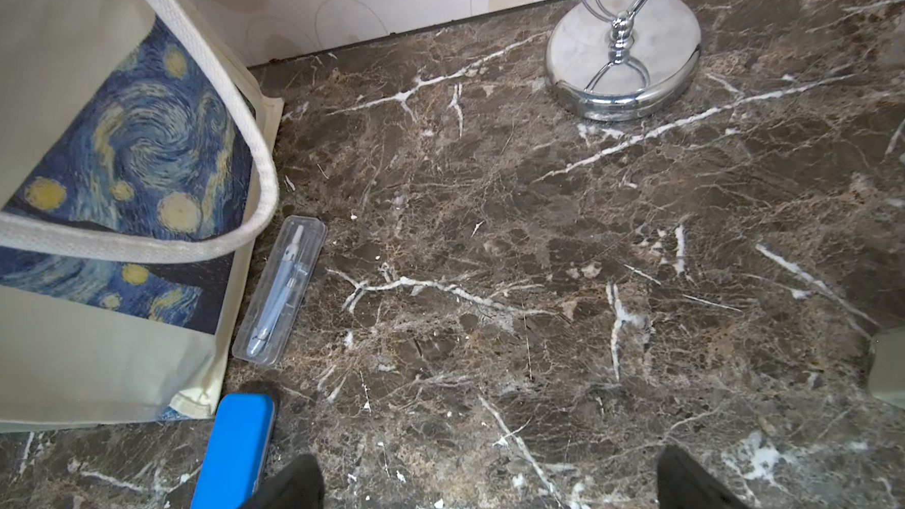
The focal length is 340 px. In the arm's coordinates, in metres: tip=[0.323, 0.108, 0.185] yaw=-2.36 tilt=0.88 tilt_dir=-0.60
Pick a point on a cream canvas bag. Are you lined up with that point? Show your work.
Cream canvas bag: at (139, 118)
Going straight down, the gripper lands at: (541, 443)
Error right in the picture ≈ -0.252 m
Error up in the picture ≈ 0.190 m
Picture right, in the arm's axes = (cos(yaw), sin(yaw)) = (cos(-2.36), sin(-2.36)) = (-0.710, -0.704)
Picture up, in the arm's axes = (-sin(yaw), cos(yaw)) = (0.704, -0.710)
Move = error right × picture right + error up × picture up = -0.252 × (-0.710, -0.704) + 0.190 × (0.704, -0.710) = (0.313, 0.043) m
Goal = tip + move = (0.323, 0.108) + (0.313, 0.043) = (0.636, 0.151) m
Length of the move = √(0.313² + 0.043²) = 0.316 m
Lined up (within 0.02 m)? 0.316 ≥ 0.02, so no
